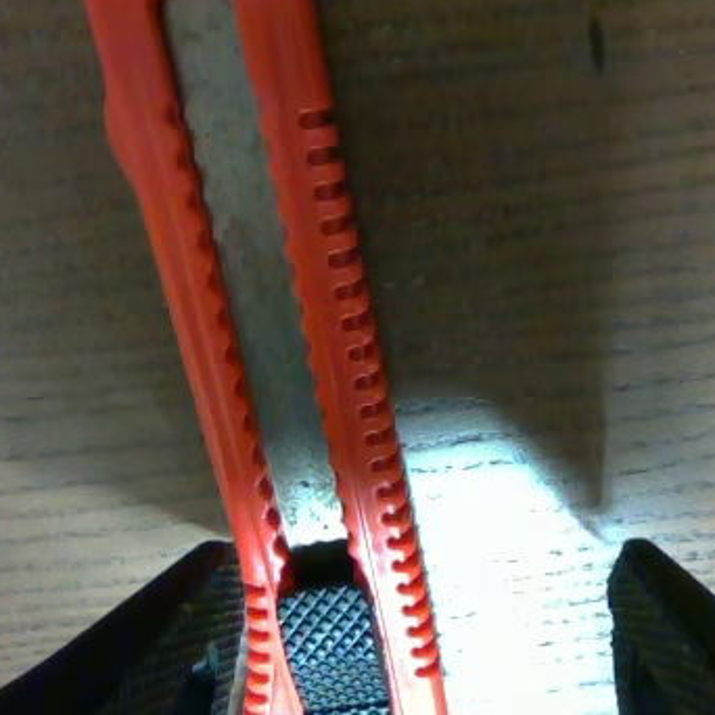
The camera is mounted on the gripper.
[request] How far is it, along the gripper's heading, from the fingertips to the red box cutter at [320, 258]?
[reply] 0.9 centimeters from the fingertips.
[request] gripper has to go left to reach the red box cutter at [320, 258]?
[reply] yes
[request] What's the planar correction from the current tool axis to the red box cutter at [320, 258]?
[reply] Move 1.1 centimeters left and 4.4 centimeters up.
